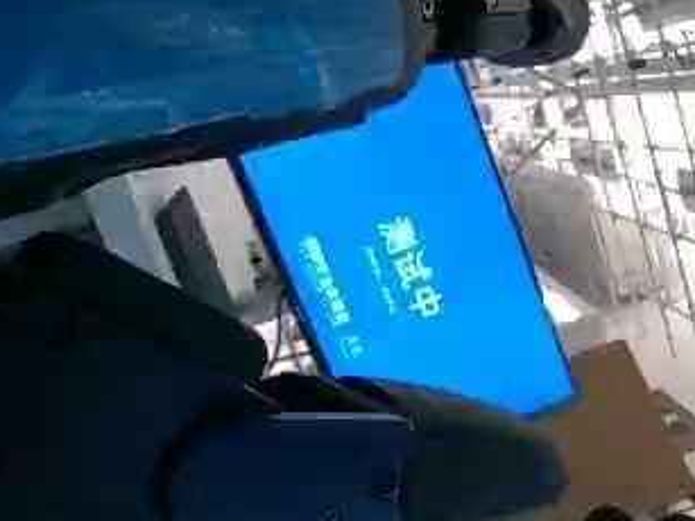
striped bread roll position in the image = Can't see any striped bread roll
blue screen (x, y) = (x=415, y=257)
